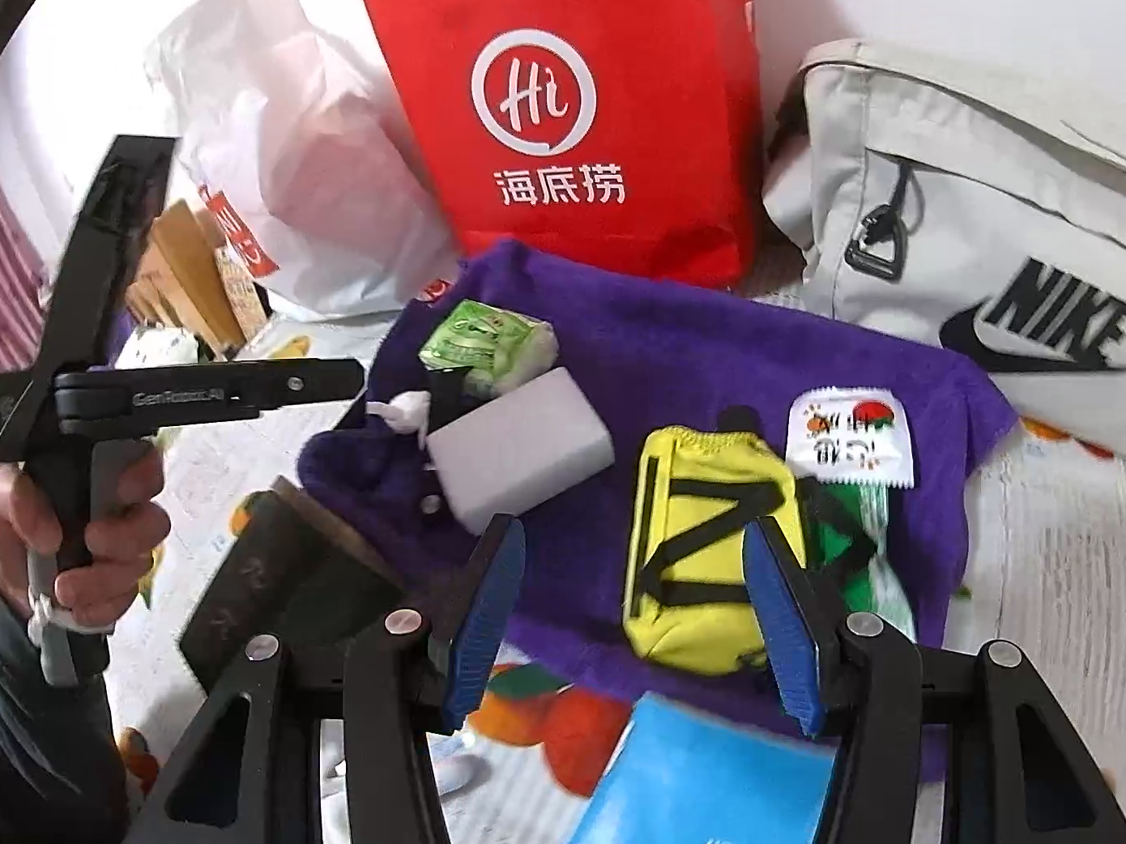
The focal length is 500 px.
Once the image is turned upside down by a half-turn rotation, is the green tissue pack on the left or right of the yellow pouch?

right

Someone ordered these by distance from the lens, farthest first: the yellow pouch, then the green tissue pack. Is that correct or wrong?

wrong

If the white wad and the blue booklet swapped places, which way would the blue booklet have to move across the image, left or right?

left

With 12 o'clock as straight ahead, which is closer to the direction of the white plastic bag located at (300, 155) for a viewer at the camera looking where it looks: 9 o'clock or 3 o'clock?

9 o'clock

